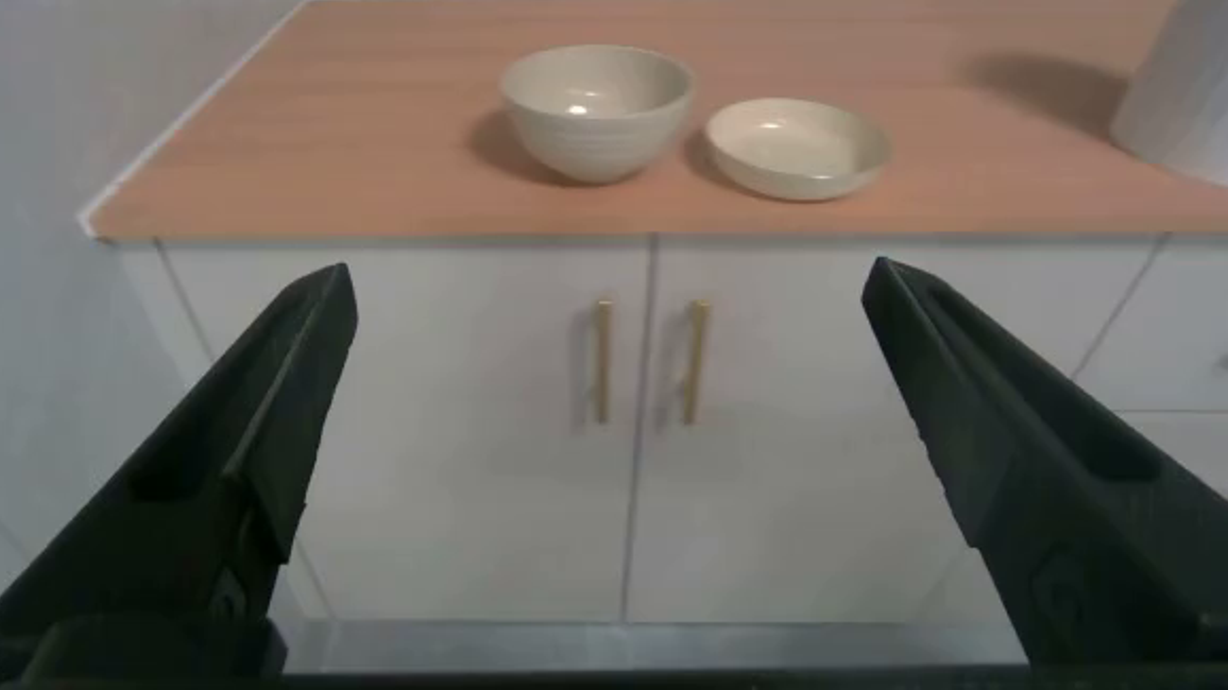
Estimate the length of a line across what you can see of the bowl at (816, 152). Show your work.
Actual size ≈ 13.6 cm
Endpoints: (709, 140), (886, 160)
Size in the image = sqrt((886 - 709)^2 + (160 - 140)^2) = 178 px
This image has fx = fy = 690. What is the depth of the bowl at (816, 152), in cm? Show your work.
Depth = focal length * actual size / size in the image = 690 * 13.6 / 178 = 52.7 cm
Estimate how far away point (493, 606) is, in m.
0.922
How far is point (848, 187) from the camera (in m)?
0.485
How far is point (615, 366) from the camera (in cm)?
61.4
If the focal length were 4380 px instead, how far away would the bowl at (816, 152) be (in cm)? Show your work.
Depth = focal length * actual size / size in the image = 4380 * 13.6 / 178 = 334.7 cm
